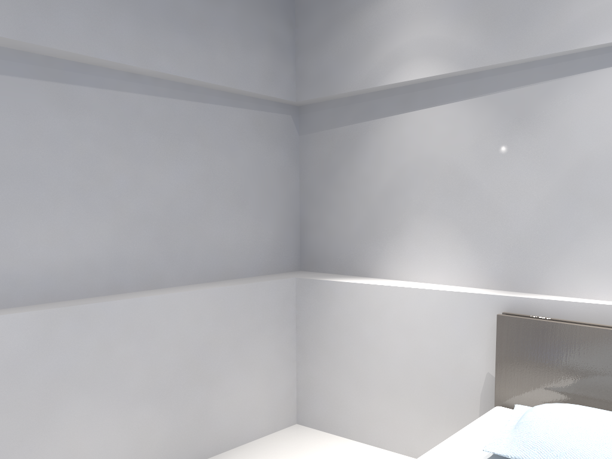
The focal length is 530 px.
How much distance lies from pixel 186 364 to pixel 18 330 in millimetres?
829

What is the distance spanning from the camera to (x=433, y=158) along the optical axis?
113 inches

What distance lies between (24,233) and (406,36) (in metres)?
2.13

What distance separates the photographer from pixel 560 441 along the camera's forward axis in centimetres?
177

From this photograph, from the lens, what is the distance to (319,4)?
128 inches

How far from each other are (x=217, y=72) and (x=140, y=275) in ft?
3.84

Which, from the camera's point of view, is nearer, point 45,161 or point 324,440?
point 45,161

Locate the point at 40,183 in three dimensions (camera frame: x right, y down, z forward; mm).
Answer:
(-1171, -202, 2336)

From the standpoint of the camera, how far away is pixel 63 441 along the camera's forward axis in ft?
7.48

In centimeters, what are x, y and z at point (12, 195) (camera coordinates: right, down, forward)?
(-125, -14, 226)

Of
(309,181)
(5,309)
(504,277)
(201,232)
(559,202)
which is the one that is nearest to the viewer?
(5,309)

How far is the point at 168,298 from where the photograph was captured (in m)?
2.62

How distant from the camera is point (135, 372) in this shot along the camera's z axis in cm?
251

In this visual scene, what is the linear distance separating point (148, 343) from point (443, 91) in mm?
1980

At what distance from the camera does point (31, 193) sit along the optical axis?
2.31m

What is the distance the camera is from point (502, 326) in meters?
2.41

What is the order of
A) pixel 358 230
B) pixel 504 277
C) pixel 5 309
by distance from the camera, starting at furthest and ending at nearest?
1. pixel 358 230
2. pixel 504 277
3. pixel 5 309

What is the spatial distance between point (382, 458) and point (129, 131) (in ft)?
6.98

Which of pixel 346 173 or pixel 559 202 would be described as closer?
pixel 559 202

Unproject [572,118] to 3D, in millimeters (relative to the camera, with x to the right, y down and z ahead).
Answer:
(1200, -499, 2384)

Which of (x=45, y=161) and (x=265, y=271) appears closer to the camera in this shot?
(x=45, y=161)

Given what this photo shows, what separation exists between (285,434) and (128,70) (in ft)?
7.12

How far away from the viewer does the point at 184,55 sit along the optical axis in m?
2.74
